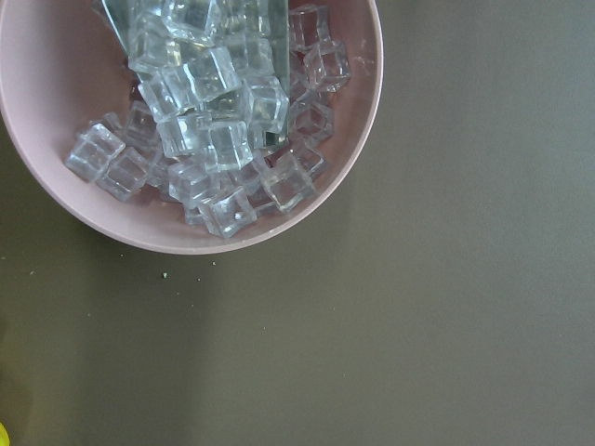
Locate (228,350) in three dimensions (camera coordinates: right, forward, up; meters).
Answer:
(-0.053, 0.327, -0.098)

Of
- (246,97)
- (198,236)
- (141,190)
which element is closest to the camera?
(246,97)

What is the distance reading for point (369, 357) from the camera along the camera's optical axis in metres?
0.329

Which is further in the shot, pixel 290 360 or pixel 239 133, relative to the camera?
pixel 290 360

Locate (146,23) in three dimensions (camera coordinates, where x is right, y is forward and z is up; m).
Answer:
(-0.079, 0.223, 0.103)

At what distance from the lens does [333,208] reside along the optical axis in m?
0.322

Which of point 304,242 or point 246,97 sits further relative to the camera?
point 304,242

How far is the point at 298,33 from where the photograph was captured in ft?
0.867

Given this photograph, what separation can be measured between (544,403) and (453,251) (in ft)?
0.459

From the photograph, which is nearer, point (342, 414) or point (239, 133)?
point (239, 133)

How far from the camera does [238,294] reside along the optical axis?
325 millimetres

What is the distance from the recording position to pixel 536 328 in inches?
12.95

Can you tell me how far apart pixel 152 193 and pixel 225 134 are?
0.275 feet

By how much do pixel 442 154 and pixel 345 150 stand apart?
11.4 cm

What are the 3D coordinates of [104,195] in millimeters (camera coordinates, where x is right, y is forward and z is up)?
(-116, 257, 16)

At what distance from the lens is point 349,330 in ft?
1.074

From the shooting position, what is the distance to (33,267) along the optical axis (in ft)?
1.053

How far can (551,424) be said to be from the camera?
333mm

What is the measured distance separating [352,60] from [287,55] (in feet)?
0.168

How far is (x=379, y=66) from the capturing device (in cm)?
22.2

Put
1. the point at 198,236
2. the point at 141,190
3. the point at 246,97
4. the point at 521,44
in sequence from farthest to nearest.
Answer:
the point at 521,44 > the point at 141,190 > the point at 198,236 > the point at 246,97

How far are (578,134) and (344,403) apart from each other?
0.886 ft

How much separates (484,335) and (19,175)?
37.0cm
